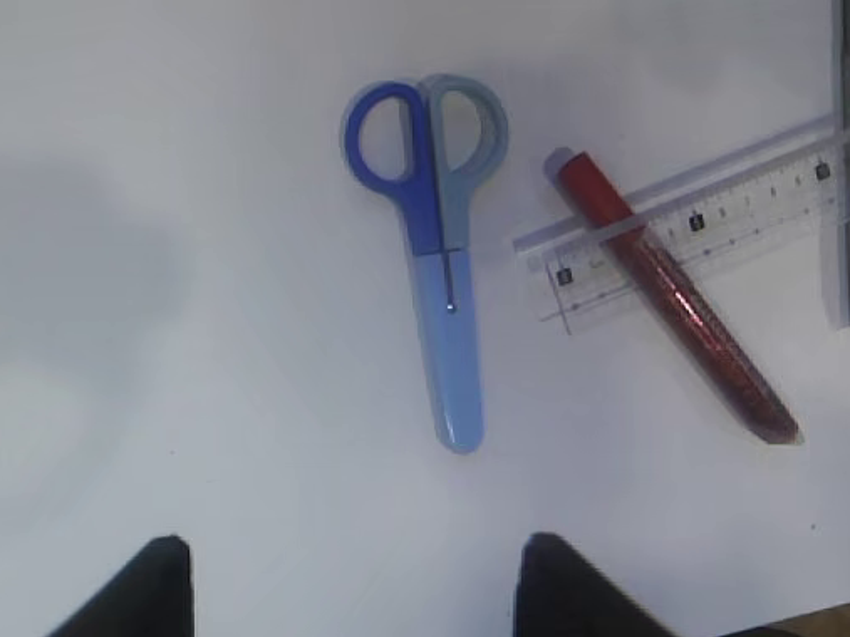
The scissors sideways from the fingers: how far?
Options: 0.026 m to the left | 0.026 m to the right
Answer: 0.026 m to the right
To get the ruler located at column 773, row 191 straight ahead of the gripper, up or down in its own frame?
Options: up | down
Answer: up
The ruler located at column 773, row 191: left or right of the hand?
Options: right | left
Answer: right
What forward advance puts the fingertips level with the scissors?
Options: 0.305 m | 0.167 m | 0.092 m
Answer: 0.167 m
